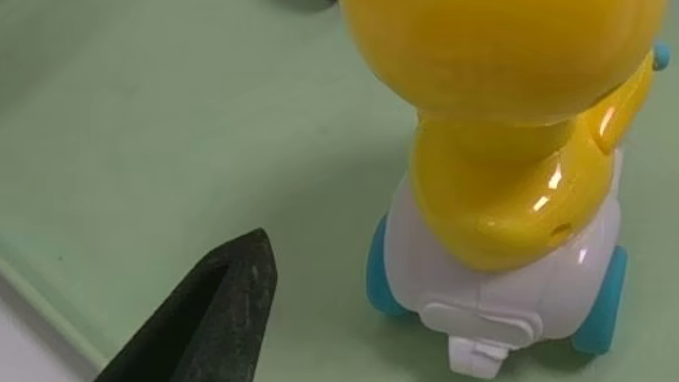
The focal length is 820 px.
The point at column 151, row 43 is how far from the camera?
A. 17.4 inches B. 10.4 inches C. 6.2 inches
B

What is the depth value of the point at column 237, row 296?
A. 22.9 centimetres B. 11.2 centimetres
B

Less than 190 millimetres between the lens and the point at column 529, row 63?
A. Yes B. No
A

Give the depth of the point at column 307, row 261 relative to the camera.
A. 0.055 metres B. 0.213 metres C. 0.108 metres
B

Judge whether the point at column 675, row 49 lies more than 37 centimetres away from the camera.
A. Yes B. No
B

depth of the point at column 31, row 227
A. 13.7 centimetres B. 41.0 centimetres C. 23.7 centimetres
C

